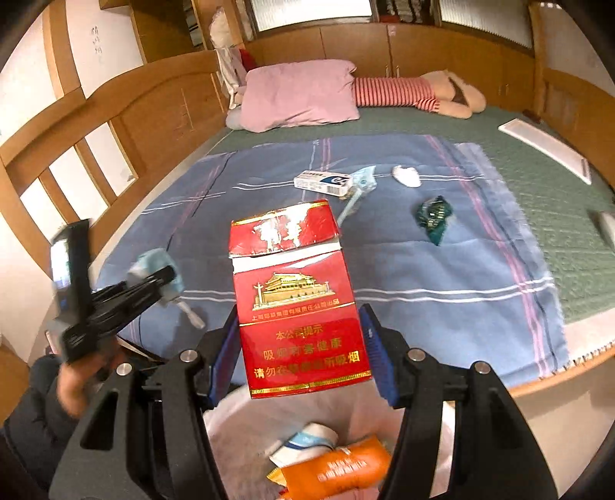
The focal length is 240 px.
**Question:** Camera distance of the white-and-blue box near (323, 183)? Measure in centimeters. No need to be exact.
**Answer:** The white-and-blue box near (323, 183) sits about 47 cm away.

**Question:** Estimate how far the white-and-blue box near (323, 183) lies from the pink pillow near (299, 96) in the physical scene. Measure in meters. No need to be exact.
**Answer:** 0.61 m

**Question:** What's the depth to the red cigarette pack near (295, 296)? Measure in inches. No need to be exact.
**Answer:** It's 4 in away.

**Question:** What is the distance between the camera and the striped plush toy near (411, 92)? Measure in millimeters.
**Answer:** Roughly 820 mm.

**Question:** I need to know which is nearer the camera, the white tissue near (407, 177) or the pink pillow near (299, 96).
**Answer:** The white tissue is nearer.

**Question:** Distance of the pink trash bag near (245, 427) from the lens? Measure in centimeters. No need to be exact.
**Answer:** 20 cm or so.

